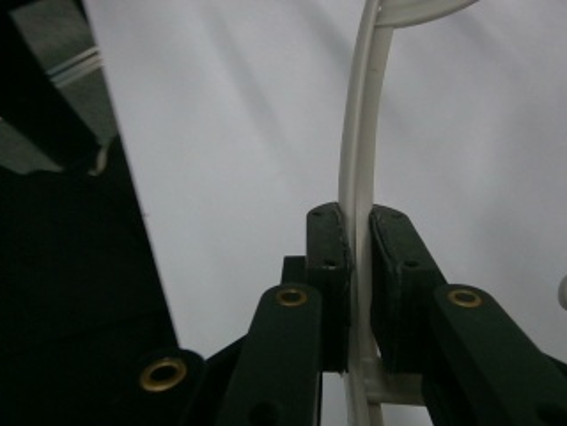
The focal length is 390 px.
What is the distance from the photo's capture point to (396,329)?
0.074m

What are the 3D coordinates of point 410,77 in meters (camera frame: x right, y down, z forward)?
(0.063, -0.067, 0.185)

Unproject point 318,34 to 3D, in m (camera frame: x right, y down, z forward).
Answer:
(0.019, -0.098, 0.211)

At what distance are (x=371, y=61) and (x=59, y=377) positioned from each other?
8.62 inches

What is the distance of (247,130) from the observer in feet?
0.656

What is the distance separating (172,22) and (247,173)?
0.406ft

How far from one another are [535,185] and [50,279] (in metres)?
0.262

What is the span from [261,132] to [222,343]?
102mm

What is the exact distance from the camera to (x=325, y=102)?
7.61 inches

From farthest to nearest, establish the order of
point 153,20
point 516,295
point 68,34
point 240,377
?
1. point 68,34
2. point 153,20
3. point 516,295
4. point 240,377

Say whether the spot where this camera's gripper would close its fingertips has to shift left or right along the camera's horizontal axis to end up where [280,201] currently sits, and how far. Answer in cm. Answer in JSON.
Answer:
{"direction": "left", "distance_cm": 2.0}

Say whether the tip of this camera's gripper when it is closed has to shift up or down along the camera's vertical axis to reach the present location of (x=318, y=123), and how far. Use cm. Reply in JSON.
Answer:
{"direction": "up", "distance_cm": 5.1}

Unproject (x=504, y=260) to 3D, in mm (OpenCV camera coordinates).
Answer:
(87, 19, 143)

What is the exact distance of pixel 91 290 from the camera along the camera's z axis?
24.2 centimetres

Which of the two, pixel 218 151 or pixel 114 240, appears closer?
pixel 218 151

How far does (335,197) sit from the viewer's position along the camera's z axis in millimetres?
173

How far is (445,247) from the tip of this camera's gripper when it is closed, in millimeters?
62

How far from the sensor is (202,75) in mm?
222

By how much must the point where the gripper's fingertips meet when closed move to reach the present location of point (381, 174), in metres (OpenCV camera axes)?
(0.025, -0.024, 0.059)

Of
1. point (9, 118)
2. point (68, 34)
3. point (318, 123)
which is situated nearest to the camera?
point (318, 123)

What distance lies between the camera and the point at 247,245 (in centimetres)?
17.6

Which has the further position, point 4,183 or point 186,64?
point 4,183

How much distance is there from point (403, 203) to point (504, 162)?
0.154ft

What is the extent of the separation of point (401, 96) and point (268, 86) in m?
0.070

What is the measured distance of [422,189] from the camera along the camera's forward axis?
0.163 meters

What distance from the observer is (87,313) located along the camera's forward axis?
0.232 metres

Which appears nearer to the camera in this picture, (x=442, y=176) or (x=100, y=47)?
(x=442, y=176)
